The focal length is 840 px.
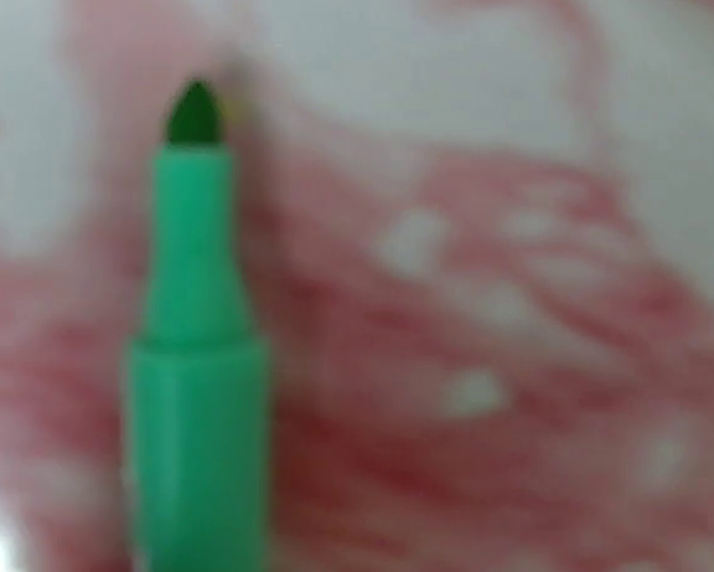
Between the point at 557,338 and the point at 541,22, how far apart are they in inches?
1.45

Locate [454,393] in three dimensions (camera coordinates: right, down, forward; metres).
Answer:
(0.012, 0.013, 0.097)

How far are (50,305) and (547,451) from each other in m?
0.062

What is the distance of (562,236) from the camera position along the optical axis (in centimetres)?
9.6

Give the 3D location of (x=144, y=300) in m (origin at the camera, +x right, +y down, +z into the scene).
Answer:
(-0.023, 0.002, 0.090)

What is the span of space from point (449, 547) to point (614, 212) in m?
0.045

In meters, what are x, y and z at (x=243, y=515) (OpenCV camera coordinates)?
(-0.011, 0.024, 0.083)

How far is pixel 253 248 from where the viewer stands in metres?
0.091

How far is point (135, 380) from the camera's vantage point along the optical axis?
0.080 meters

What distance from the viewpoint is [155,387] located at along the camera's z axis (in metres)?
0.079

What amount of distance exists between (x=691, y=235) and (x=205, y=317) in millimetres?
62

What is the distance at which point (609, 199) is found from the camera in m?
0.096

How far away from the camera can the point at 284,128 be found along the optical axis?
3.53 inches

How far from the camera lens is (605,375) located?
0.099m

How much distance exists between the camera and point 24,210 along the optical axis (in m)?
0.086

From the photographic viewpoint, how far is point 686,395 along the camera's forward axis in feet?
0.334

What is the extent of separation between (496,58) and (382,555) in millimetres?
60

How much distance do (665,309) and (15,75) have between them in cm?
8.3
